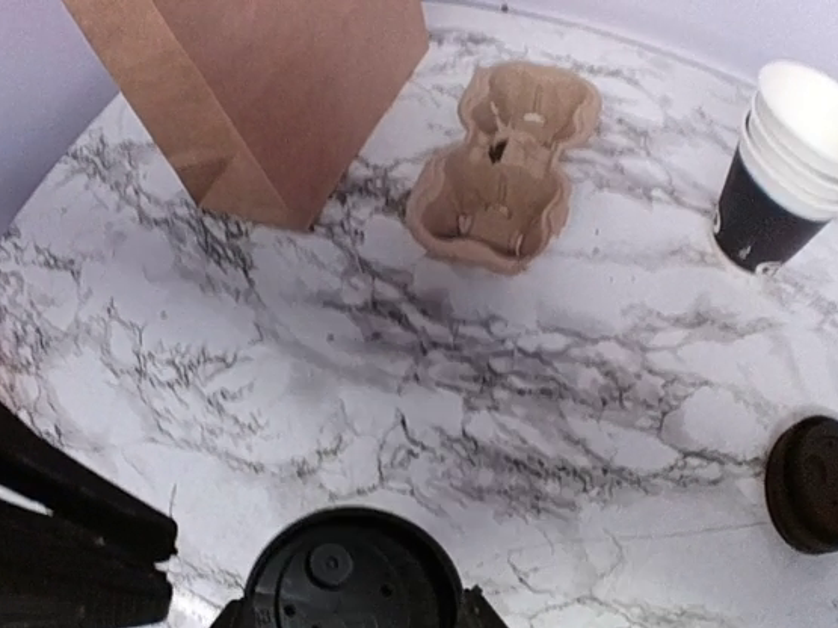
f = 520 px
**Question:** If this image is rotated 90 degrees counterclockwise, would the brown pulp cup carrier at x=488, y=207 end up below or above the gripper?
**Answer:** above

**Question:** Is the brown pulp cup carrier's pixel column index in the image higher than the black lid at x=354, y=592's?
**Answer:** yes

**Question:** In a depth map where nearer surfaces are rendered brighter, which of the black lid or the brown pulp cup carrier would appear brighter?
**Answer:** the black lid

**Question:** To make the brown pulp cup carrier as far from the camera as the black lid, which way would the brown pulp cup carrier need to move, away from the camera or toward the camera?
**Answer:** toward the camera

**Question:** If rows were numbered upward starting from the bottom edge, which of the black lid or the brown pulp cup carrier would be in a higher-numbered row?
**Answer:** the brown pulp cup carrier

